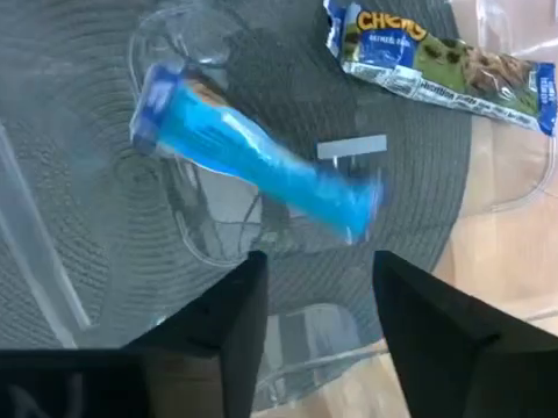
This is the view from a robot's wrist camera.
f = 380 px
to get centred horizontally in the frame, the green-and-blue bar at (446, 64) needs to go left.
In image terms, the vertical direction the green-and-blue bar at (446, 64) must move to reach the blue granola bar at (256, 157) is down.
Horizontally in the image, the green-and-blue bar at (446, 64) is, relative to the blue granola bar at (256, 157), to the right.
